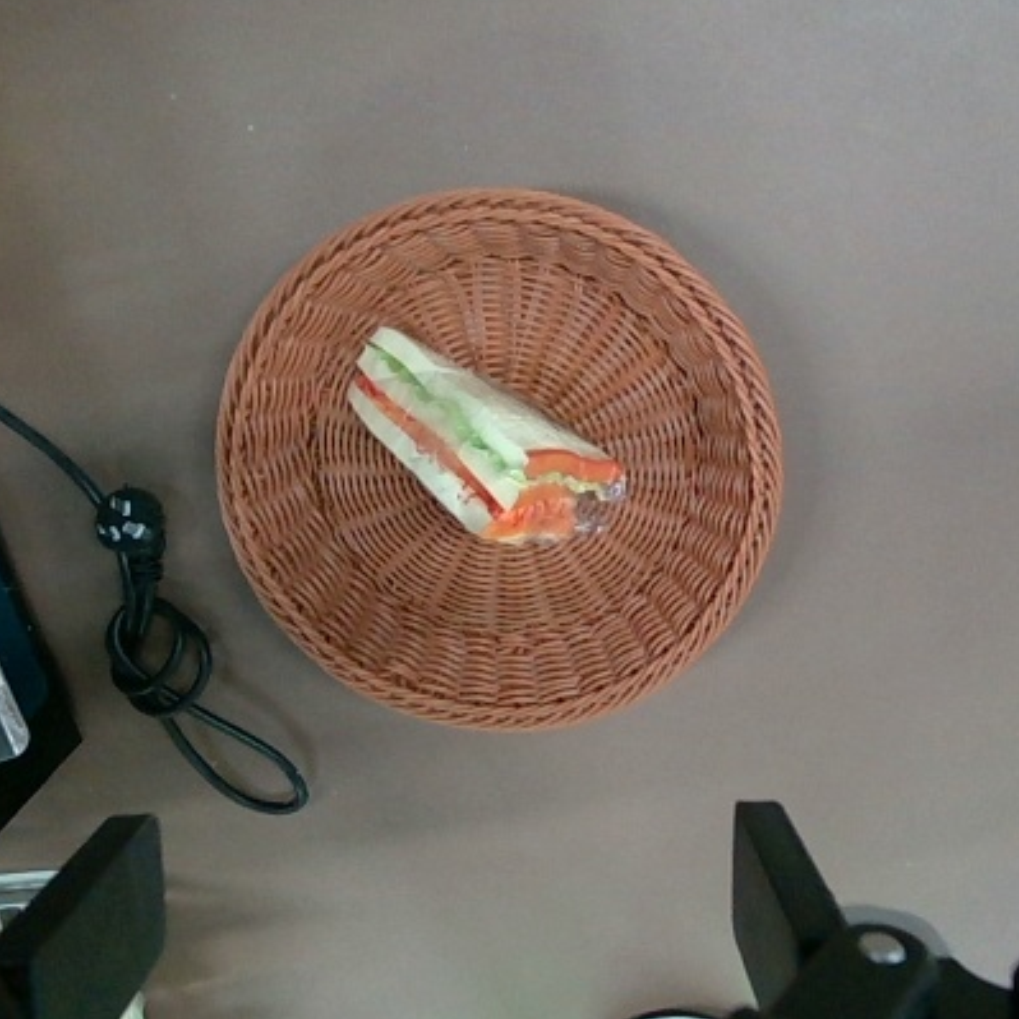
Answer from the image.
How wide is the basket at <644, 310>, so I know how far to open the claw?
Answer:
Approx. 29.3 cm
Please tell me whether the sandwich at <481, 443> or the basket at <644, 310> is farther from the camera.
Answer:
The basket
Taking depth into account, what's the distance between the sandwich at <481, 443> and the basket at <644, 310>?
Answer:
Approx. 12.8 cm
